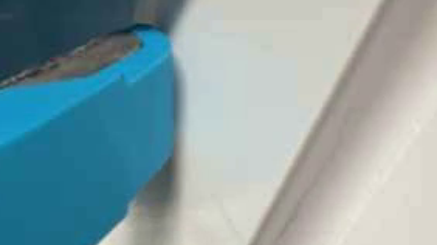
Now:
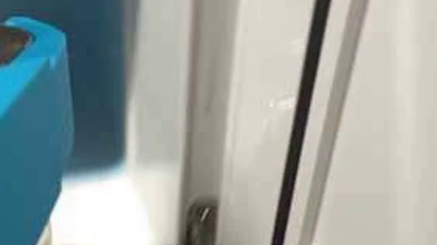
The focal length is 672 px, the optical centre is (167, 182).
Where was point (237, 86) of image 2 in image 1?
[350, 231]
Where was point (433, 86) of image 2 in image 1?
out of view
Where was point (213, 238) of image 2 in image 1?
out of view
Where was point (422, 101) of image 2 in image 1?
out of view
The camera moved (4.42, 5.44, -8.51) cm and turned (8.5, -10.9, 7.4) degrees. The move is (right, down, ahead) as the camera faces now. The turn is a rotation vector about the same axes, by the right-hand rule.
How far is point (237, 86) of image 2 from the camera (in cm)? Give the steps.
In image 1: (350, 231)
Lens distortion: small
Corrected for the turn = (350, 231) rotated by (-8.5, 10.9, -7.4) degrees = (514, 305)
Shift in x = 514 - 237 = 277 px
Pixels from centre = 514 - 167 = 347 px
Depth = (focal length * move right - pixels from centre * move ahead) / shift = (672 * 4.42 - 347 * (-8.51)) / 277 = (2970.24 - (-2952.97)) / 277 = 5923.21 / 277 = 21.4 cm
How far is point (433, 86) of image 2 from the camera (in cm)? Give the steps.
In image 1: out of view, so can't triangulate
Depth by eye: about 16.3 cm
